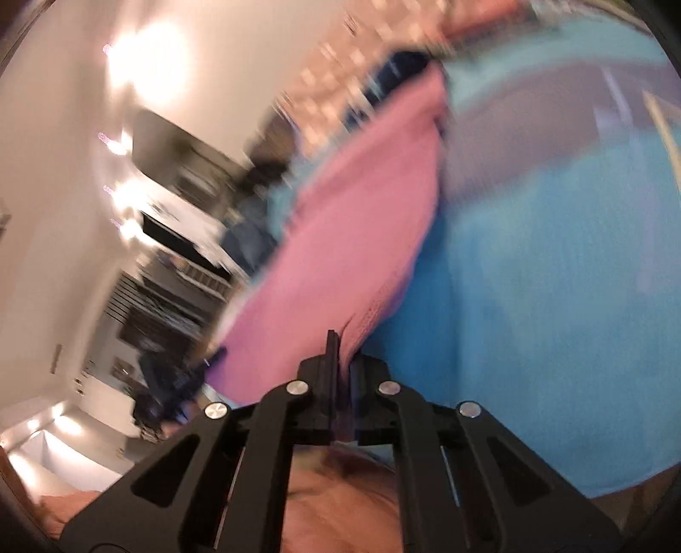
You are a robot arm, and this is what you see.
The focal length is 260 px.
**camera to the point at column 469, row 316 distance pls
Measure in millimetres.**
145 mm

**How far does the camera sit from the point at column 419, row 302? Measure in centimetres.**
18.4 cm

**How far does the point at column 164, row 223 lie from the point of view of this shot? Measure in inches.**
129.4 in

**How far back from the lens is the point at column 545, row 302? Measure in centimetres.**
10.8 cm

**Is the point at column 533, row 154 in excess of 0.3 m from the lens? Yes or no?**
No

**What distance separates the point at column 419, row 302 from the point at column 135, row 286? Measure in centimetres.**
551.8 cm

